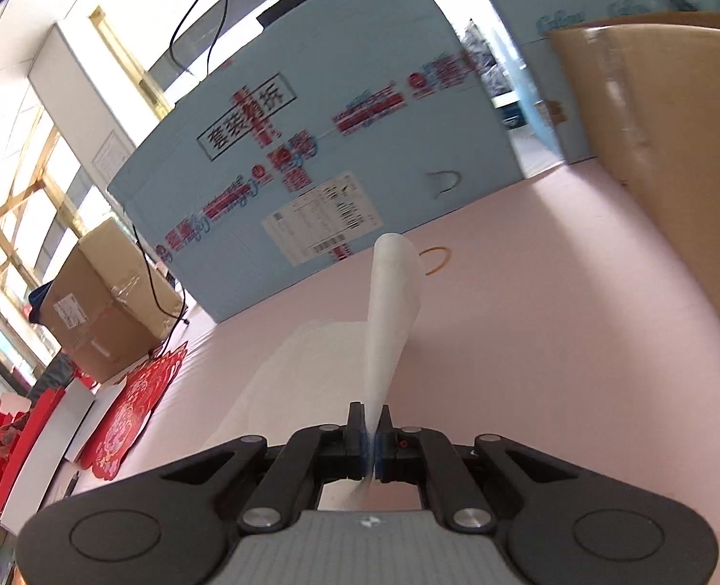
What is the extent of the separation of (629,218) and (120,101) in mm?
2460

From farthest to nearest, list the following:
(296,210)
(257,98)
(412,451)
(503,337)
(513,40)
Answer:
(296,210) → (257,98) → (513,40) → (503,337) → (412,451)

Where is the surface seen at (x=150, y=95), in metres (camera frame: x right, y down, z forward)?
(-1.400, -1.355, 1.853)

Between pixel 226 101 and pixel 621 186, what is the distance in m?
0.415

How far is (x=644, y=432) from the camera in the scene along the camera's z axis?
0.370 feet

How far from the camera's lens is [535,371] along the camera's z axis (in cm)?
17.7

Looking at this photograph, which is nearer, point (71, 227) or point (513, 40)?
point (513, 40)

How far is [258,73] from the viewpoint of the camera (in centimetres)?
32.9

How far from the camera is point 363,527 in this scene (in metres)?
0.050

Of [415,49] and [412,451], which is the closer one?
[412,451]

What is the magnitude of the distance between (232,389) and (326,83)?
0.332 meters

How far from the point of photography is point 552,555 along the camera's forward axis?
0.124 ft

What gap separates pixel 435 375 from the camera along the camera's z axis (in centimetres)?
21.8

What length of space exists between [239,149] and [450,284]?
0.937ft

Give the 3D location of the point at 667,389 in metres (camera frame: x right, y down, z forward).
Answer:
(0.145, 0.041, 0.119)

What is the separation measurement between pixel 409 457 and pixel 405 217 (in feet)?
1.117

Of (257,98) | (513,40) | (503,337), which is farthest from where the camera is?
(257,98)

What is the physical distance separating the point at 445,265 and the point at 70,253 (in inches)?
28.36

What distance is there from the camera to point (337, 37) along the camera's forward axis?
0.298 m

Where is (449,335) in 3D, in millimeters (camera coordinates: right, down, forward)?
(61, 29, 240)

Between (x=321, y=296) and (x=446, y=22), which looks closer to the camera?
(x=446, y=22)

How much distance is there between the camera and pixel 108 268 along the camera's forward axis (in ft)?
1.988

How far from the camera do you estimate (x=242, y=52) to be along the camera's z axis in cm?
31.5
